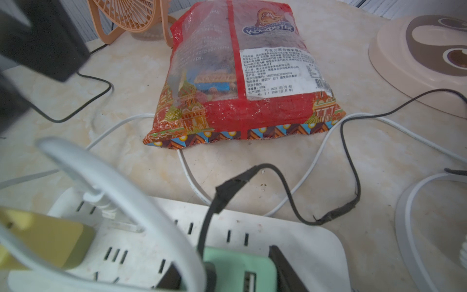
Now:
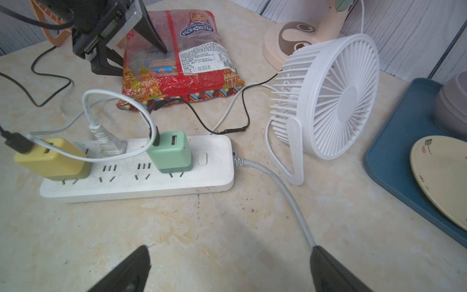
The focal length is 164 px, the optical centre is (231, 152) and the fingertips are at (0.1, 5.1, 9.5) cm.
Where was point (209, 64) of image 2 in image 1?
[291, 84]
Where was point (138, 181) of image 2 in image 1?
out of view
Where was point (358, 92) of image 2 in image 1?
out of view
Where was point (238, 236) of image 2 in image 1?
out of view
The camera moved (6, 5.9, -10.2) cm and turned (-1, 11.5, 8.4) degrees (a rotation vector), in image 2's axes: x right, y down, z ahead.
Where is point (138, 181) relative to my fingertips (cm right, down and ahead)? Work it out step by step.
Match in image 1: out of view, so can't triangulate
Depth by eye ≈ 19.1 cm
Right of the camera ≈ -10.8 cm
Down from the camera ≈ 3.2 cm
From the fingertips = (right, down, depth) - fingertips = (-10.8, 3.2, 19.1) - (0.1, 5.1, 9.5) = (-10.9, -1.9, 9.6) cm
If I closed now, would that point be between the fingertips? no
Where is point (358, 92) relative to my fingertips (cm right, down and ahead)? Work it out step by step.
Match in image 1: out of view, so can't triangulate
Depth by eye ≈ 19.0 cm
Right of the camera ≈ 14.9 cm
Down from the camera ≈ -6.5 cm
From the fingertips = (right, down, depth) - fingertips = (14.9, -6.5, 19.0) - (0.1, 5.1, 9.5) = (14.8, -11.6, 9.5) cm
If I closed now, would that point be between the fingertips? no
